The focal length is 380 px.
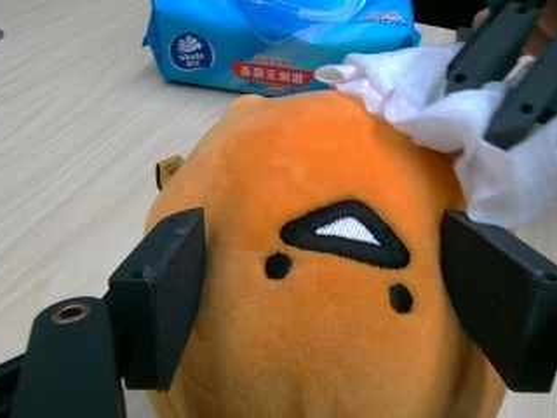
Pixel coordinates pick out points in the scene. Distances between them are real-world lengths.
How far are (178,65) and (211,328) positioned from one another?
10.01 inches

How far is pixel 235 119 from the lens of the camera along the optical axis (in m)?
0.11

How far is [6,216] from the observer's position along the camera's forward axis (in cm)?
20.9

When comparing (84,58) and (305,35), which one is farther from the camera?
(84,58)

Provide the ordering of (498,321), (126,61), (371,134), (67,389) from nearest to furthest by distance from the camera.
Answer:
(67,389)
(498,321)
(371,134)
(126,61)

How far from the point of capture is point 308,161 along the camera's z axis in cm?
9.2

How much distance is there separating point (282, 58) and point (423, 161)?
0.20 m

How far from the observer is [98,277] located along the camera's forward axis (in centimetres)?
18.5

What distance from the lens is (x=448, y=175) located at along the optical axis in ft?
0.31

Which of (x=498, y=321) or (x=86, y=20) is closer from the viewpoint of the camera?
(x=498, y=321)

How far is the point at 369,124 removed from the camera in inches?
3.76

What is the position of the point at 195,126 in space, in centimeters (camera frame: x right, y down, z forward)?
(-5.9, -5.9, 27.1)

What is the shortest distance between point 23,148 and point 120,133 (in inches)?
2.37

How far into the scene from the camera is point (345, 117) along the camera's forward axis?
9.7cm

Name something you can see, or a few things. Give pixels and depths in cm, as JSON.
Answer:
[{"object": "plush", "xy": [329, 366], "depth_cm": 7.6}]

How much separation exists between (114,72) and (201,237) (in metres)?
0.29

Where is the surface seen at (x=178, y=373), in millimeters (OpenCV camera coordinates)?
(-23, 37, 86)

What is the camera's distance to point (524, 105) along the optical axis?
96 mm
